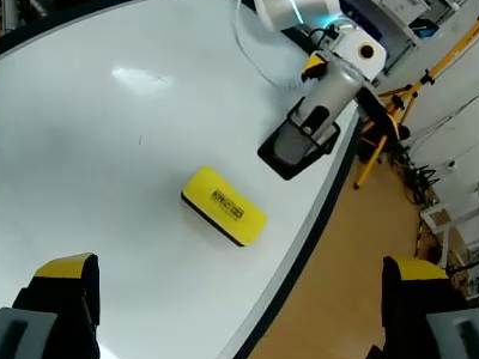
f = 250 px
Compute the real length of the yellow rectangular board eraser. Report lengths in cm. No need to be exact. Approx. 11 centimeters.
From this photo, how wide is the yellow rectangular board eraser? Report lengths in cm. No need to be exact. Approx. 5 centimeters.
